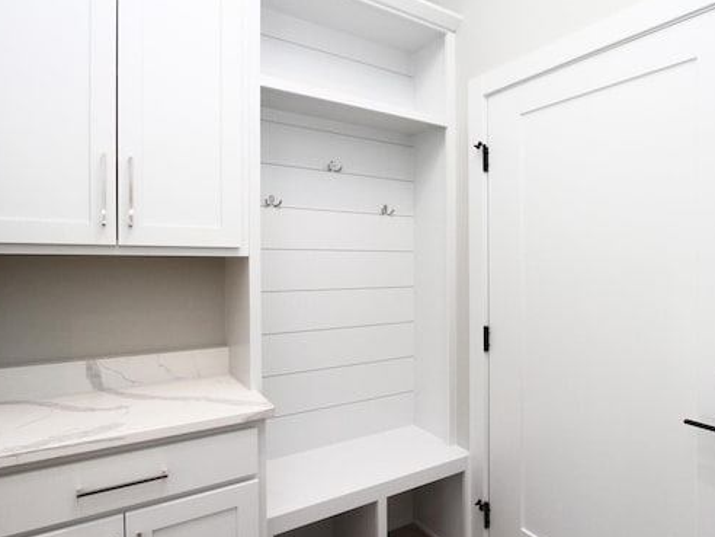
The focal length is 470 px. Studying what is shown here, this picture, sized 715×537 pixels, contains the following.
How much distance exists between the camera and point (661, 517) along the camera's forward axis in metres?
1.33

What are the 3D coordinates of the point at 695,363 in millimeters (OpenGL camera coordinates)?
(943, -264, -1261)

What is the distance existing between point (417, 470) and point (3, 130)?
1.71 metres

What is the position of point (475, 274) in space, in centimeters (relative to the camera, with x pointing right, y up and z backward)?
(49, -3, -191)

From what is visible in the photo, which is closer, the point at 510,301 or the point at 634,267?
the point at 634,267

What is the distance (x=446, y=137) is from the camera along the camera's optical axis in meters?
2.02

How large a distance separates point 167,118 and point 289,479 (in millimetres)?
1313

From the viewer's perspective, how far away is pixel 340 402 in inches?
81.6

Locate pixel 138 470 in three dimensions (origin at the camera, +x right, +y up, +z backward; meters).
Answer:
(-0.56, -0.52, -1.22)

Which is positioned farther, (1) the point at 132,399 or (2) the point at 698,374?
(1) the point at 132,399

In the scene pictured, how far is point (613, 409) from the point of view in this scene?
4.78ft

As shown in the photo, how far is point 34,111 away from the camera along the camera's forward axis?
4.15 feet

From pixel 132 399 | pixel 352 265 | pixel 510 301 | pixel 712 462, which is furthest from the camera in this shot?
pixel 352 265

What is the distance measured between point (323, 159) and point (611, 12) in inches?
45.3

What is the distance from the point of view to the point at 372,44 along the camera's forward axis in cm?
214

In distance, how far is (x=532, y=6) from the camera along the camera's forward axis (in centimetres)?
169

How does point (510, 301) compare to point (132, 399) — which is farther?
point (510, 301)

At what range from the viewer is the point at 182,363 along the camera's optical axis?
1.73 meters

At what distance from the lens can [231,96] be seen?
1504 millimetres

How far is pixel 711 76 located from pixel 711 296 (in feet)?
1.91

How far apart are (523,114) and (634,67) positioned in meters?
0.40

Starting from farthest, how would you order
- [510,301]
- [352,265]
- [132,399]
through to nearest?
[352,265], [510,301], [132,399]

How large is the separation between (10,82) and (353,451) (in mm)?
1693
